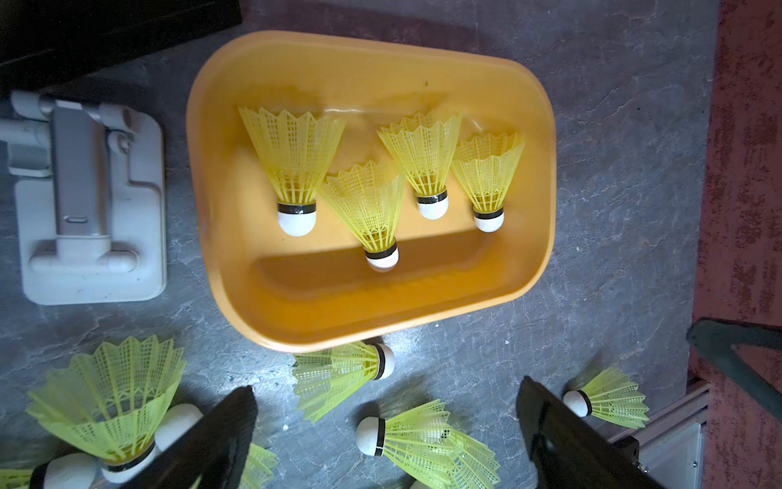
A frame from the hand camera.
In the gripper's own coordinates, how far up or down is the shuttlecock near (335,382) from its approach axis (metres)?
0.070 down
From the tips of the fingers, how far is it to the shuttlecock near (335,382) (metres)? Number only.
0.099
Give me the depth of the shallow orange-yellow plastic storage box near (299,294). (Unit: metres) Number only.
0.215
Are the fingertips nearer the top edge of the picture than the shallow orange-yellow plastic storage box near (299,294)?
no
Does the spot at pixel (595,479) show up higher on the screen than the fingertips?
no
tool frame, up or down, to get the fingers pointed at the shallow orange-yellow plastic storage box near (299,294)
down
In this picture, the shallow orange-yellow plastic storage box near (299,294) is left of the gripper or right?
left
